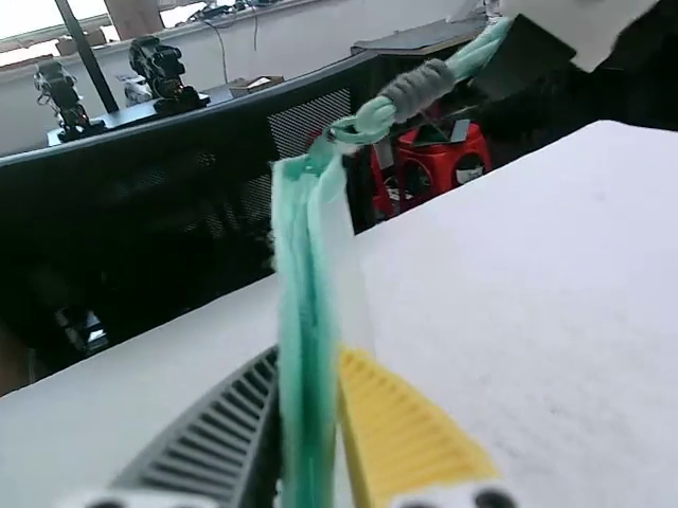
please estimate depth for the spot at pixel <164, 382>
424 millimeters
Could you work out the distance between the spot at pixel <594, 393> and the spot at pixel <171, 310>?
538 millimeters
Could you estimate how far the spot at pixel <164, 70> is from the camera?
1078 millimeters
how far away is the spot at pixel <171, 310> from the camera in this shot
671 millimeters
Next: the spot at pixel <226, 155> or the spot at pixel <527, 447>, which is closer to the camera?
The spot at pixel <527, 447>
